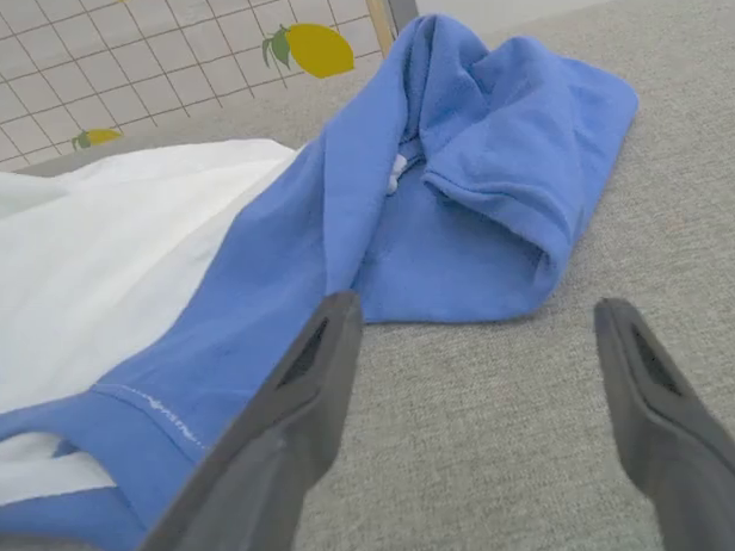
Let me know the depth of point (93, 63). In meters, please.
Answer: Its depth is about 0.833 meters.
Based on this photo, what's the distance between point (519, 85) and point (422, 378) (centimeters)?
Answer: roughly 11.9 centimeters
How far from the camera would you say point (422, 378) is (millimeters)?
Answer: The depth is 163 millimeters.
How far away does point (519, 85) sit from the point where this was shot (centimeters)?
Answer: Around 21.2 centimeters.
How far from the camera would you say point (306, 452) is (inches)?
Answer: Maybe 3.1 inches.
